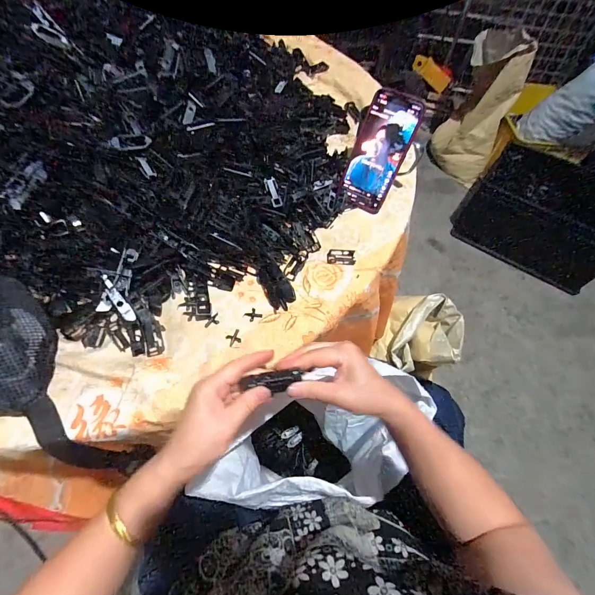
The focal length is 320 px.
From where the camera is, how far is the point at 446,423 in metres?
0.53

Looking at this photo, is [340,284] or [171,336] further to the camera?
[340,284]

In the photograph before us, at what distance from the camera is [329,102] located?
0.62 metres

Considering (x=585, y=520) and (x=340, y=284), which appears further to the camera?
(x=585, y=520)

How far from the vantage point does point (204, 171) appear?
41.7cm

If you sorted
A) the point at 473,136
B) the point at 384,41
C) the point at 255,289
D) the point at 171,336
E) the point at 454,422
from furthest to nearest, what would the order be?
the point at 384,41
the point at 473,136
the point at 454,422
the point at 255,289
the point at 171,336

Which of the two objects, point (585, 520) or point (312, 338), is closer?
point (312, 338)

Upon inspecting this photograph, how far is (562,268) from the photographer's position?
1.20 meters

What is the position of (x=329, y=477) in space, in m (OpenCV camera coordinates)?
(0.080, 0.454, 0.804)

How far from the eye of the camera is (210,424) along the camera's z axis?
28.7cm

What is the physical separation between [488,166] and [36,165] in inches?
58.09

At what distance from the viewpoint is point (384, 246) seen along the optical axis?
18.43 inches

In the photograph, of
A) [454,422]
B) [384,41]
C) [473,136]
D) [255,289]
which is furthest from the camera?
[384,41]

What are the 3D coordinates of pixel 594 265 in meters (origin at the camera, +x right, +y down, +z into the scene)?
(0.996, -0.106, 1.067)

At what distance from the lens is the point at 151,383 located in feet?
1.14

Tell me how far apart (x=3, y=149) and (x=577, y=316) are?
1.68 metres

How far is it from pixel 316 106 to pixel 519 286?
1088 mm

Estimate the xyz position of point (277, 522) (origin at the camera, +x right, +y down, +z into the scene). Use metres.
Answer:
(-0.026, 0.281, 0.397)

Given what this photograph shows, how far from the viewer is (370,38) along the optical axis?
147.9cm

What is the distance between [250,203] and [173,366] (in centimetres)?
23.1

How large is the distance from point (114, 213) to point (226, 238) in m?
0.14

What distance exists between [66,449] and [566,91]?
154.5cm

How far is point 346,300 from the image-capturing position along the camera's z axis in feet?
1.40
